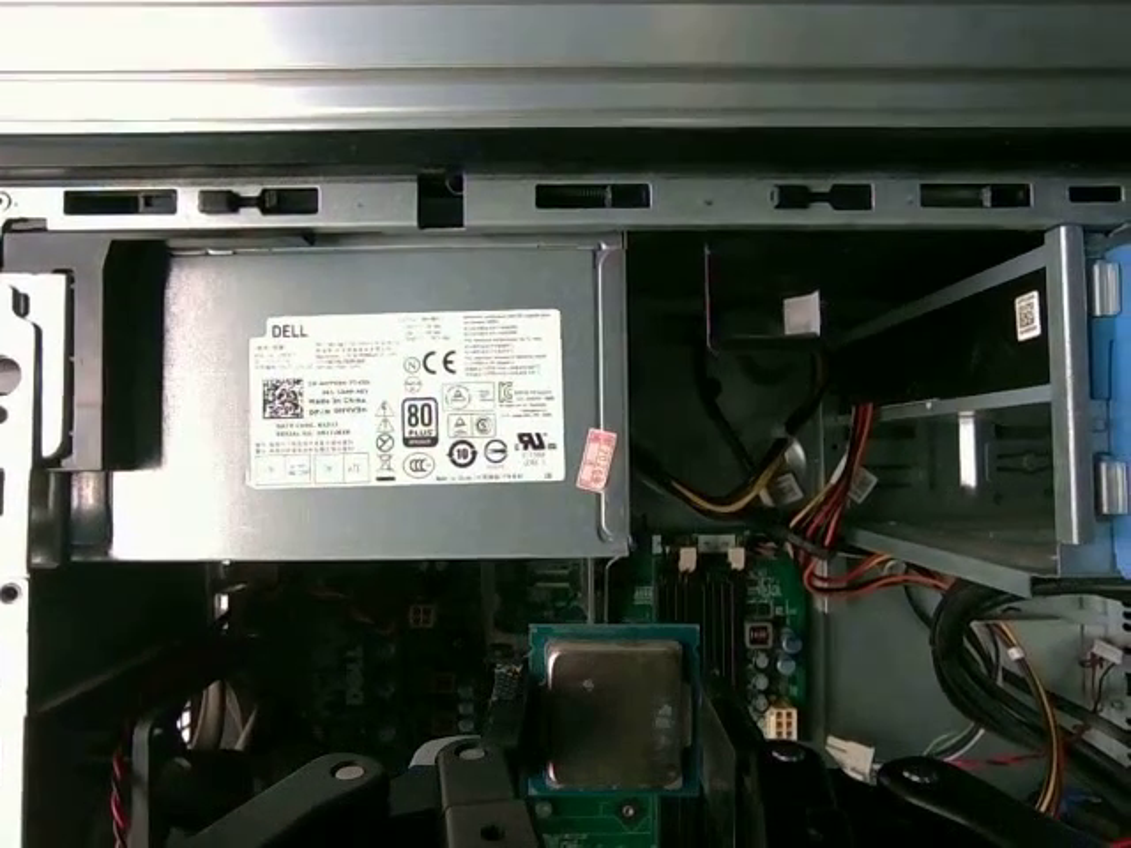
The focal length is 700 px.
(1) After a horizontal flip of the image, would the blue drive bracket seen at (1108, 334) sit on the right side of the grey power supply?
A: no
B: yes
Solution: A
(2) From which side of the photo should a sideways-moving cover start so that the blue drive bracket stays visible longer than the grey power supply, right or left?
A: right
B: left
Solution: B
